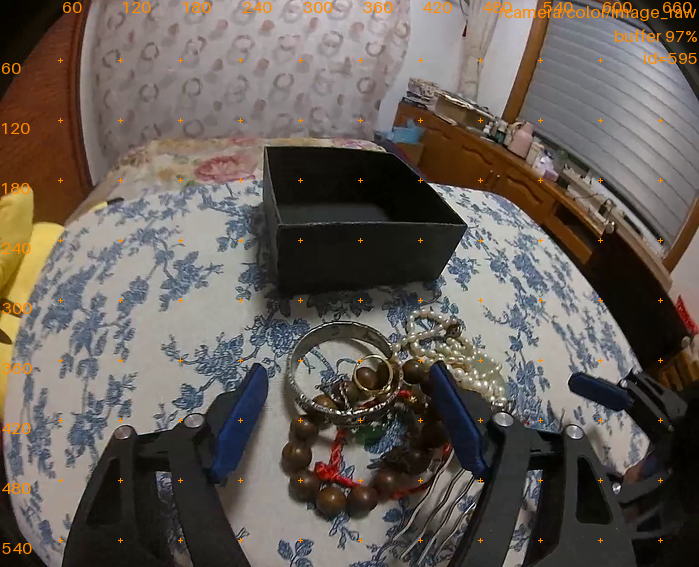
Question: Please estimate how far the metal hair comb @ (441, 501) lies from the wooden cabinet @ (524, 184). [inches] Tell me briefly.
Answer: Estimated: 58.5 in.

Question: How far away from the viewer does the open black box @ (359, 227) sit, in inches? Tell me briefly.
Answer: I'd estimate 5.6 in.

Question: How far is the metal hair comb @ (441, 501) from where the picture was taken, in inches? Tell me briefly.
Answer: The metal hair comb @ (441, 501) sits about 4.1 in away.

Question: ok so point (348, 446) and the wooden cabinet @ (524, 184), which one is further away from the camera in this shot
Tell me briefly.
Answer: The wooden cabinet @ (524, 184) is deeper.

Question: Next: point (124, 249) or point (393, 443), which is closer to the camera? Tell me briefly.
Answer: It's point (393, 443).

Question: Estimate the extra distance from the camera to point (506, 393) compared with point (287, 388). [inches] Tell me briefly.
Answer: Looks like 0.8 in.

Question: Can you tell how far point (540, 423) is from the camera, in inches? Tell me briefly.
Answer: Depth: 5.5 in.

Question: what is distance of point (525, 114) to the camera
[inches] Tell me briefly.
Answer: Estimated at 49.9 in.

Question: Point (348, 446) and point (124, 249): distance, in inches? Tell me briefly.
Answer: It's about 9.0 in.

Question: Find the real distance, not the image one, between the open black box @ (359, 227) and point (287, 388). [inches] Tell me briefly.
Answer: Estimated: 3.7 in.

